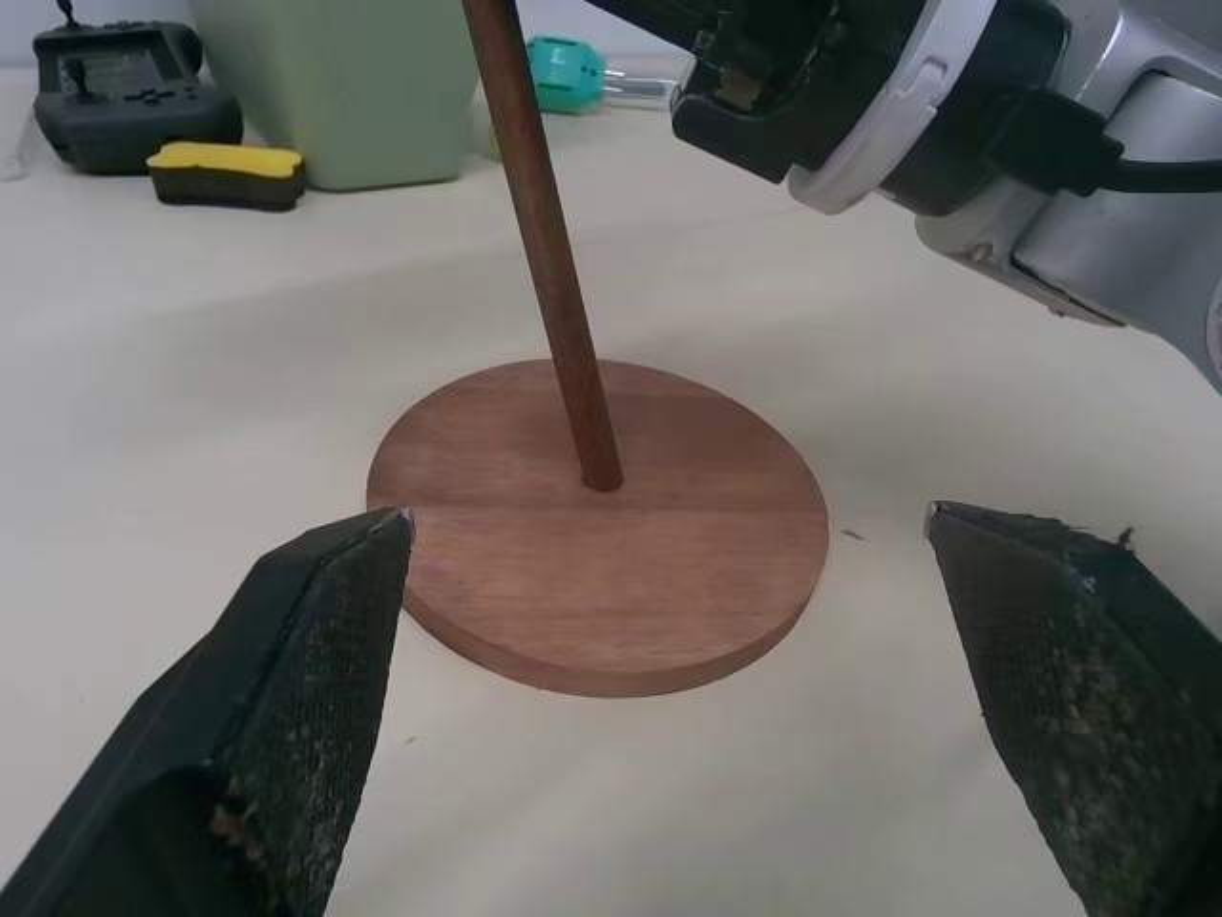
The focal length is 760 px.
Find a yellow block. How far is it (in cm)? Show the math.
Pixel: (226, 161)
Opposite edges: (224, 204), (229, 145)
Apparent span = √((229 - 224)² + (204 - 145)²) = 59 px
Real span ≈ 3.2 cm
Distance from the camera = focal length × real span / apparent span = 760 × 3.2 / 59 = 41.2 cm
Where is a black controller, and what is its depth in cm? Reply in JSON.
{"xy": [115, 88], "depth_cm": 40.7}
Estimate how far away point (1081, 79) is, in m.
0.15
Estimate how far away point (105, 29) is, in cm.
48.4
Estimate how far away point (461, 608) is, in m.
0.19
